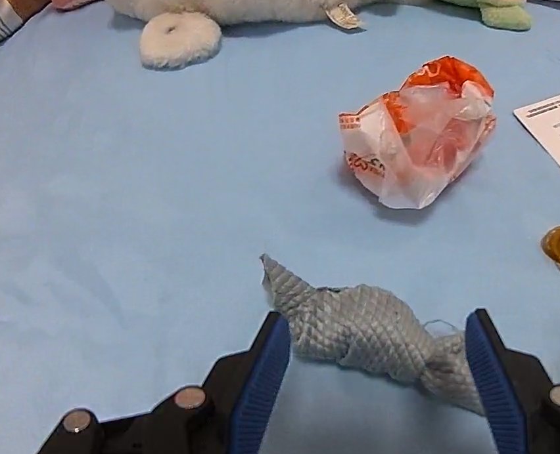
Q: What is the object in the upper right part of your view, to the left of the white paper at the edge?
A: A crumpled plastic bag
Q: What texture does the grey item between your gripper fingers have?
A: It has a quilted texture of small raised diamond shapes.
Q: what is distance of the spot at pixel (198,424) to the camera
Roughly is fine.
A: about 78 mm
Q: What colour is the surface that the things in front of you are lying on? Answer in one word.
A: Blue
